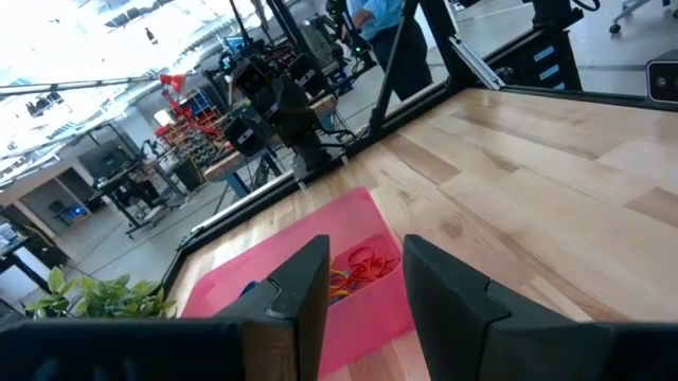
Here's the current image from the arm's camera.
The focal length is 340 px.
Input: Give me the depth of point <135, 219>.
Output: The camera sees point <135, 219> at a depth of 490.5 cm.
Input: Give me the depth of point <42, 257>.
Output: The camera sees point <42, 257> at a depth of 398.9 cm.
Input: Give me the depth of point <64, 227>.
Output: The camera sees point <64, 227> at a depth of 456.0 cm.
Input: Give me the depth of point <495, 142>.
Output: The camera sees point <495, 142> at a depth of 48.1 cm.
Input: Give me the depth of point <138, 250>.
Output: The camera sees point <138, 250> at a depth of 446.5 cm.
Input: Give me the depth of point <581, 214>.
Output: The camera sees point <581, 214> at a depth of 29.7 cm.
